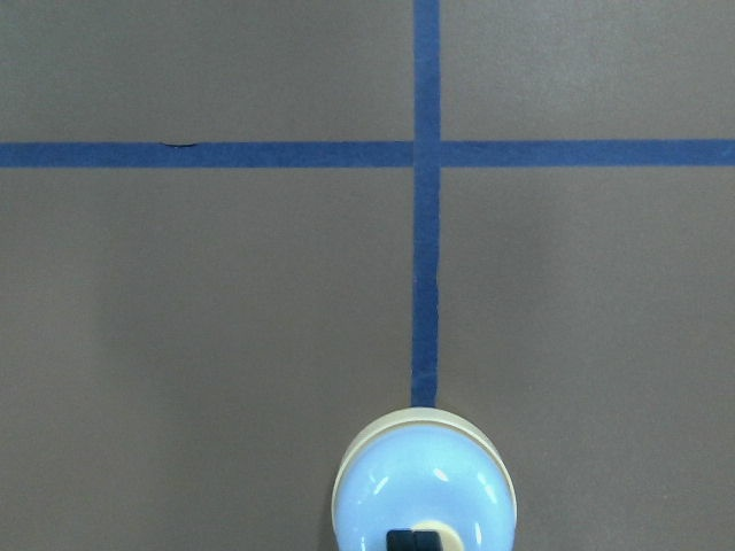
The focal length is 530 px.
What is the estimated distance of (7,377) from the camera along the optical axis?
20.9cm

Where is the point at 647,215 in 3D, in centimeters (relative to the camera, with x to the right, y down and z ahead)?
(10.2, -2.1, 19.4)

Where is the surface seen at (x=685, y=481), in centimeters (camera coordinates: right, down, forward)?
(11.5, 7.6, 19.2)

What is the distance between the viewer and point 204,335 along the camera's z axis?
204 millimetres

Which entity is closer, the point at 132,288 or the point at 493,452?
the point at 493,452

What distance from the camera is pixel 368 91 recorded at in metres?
0.201

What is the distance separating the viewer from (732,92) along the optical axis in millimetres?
193

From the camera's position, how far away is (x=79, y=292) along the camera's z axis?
0.681ft

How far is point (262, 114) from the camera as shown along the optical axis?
0.204m

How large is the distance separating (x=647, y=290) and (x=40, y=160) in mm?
238

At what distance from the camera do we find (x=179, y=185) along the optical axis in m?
0.205

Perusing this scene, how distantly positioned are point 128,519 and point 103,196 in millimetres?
126

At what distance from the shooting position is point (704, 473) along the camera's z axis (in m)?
0.191

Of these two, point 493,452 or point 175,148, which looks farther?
point 175,148

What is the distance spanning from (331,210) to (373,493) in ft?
0.331

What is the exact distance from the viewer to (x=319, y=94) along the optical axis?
20.2 centimetres

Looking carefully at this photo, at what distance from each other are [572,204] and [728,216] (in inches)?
2.21

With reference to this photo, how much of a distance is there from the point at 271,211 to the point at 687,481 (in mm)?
183

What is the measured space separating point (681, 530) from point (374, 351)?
12.9cm

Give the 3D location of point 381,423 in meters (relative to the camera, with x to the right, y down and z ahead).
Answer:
(0.005, 0.054, 0.193)
